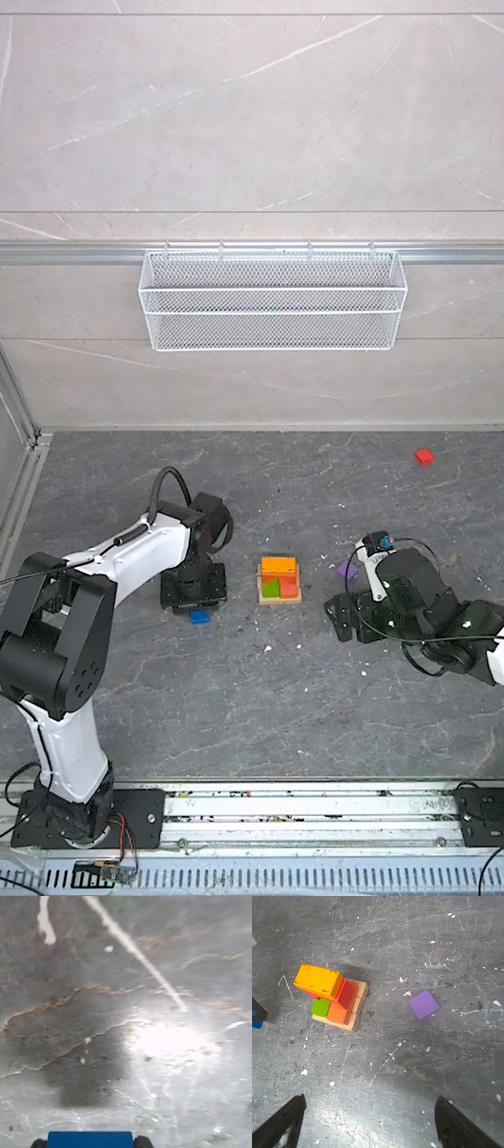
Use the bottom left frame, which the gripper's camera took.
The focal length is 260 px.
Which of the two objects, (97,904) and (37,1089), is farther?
(37,1089)

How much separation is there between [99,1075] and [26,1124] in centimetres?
4.4

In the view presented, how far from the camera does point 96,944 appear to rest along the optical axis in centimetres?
8.5

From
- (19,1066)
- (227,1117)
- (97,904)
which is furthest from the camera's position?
(227,1117)

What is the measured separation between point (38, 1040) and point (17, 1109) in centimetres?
3.7

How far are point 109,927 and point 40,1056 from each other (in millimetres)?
55

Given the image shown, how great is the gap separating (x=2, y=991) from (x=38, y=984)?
1.3cm

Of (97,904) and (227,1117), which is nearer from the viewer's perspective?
(97,904)

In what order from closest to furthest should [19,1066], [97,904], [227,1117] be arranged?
[97,904] < [19,1066] < [227,1117]

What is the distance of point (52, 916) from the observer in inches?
3.11

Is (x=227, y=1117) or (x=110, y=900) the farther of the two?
(x=227, y=1117)

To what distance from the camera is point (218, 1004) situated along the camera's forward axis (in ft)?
0.340

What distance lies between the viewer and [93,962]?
0.289 ft

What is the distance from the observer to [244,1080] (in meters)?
0.124

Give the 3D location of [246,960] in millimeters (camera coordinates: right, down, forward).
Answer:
(42, -21, 97)

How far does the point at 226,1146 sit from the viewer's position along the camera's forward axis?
0.145 meters

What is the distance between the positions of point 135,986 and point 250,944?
4.1 centimetres

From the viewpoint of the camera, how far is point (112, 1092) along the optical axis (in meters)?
0.117

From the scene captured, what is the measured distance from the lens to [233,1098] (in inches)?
5.07

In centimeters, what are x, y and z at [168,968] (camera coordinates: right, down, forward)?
(1.4, -1.8, 9.4)

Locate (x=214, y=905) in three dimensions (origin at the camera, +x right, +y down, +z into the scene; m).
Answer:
(0.028, -0.035, 0.086)

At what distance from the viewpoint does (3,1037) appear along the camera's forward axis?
0.315 ft

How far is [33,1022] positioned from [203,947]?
6.7 cm
